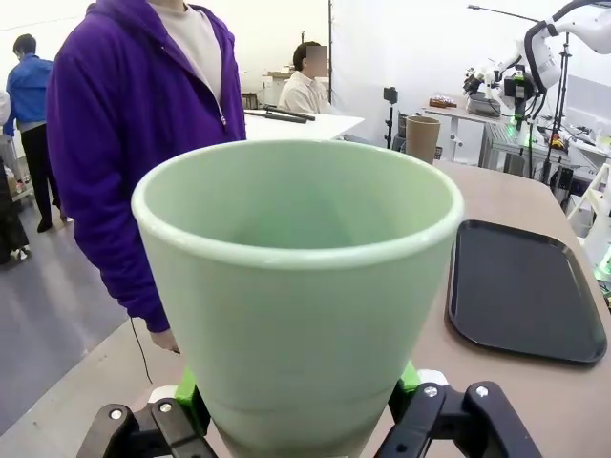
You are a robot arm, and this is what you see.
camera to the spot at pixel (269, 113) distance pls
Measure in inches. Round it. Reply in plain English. The camera is separated from the spot at pixel (269, 113) by 64 in.
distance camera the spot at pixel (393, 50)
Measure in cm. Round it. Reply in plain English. The spot at pixel (393, 50) appears at a camera distance of 289 cm.
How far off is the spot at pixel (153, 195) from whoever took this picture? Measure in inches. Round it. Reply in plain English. The camera sees the spot at pixel (153, 195) at a depth of 3 in.
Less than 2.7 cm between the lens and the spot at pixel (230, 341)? no
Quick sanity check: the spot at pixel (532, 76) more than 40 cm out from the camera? yes
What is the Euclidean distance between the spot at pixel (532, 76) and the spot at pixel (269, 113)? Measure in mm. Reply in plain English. The spot at pixel (532, 76) and the spot at pixel (269, 113) sit about 1220 mm from each other.
